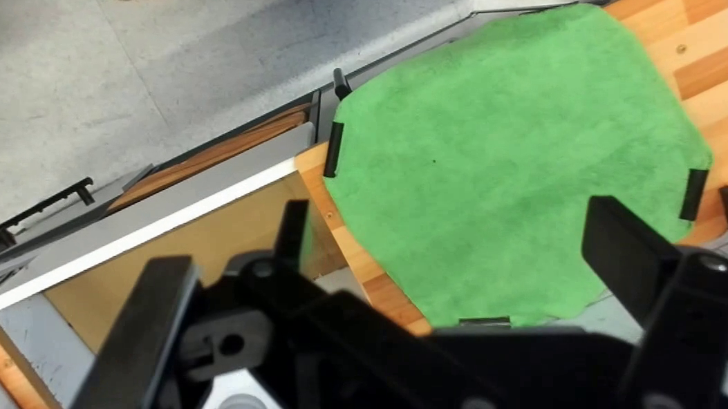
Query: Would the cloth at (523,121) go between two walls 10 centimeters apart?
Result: No.
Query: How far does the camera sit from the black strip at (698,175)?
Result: 42.9 centimeters.
